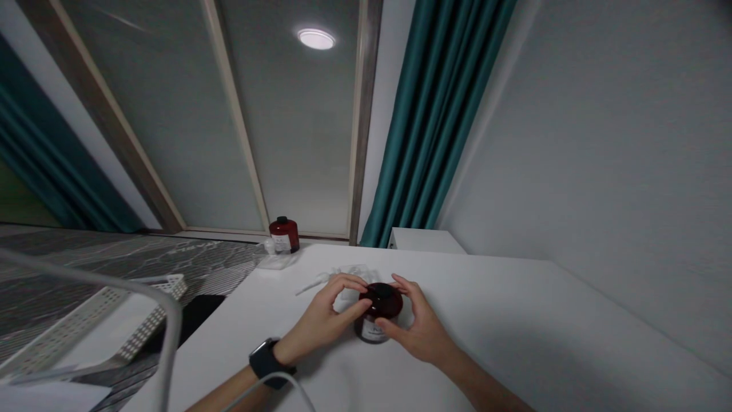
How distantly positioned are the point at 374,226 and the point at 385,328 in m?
1.137

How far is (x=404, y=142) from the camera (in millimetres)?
997

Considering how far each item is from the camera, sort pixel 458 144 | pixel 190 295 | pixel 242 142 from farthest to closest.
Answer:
1. pixel 242 142
2. pixel 458 144
3. pixel 190 295

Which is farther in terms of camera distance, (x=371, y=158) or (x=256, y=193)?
(x=256, y=193)

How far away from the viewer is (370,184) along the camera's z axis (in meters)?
1.246

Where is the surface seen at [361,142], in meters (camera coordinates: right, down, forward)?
(-0.025, -0.556, 1.142)

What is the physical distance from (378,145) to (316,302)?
1092mm

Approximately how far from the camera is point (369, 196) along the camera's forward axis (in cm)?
130.1

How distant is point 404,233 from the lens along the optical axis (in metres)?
1.245

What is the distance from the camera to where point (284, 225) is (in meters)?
0.512

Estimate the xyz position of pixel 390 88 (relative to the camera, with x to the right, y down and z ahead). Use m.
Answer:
(0.138, -0.875, 0.983)

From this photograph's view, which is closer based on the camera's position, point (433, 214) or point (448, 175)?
point (448, 175)

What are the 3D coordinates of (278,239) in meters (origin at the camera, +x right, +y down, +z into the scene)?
(-0.244, 0.116, 0.505)

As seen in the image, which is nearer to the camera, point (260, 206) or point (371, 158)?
point (371, 158)

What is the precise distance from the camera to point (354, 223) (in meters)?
1.548

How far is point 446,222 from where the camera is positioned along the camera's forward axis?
1339 millimetres

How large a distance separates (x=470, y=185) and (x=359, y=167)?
731 millimetres

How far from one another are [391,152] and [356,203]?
573 mm

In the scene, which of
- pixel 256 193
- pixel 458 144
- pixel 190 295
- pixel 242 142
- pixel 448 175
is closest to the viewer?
pixel 190 295

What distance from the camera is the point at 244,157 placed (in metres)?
1.331

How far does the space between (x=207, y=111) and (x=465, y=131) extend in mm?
1622

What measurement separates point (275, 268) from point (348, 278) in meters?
0.296

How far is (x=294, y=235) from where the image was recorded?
53.1 centimetres
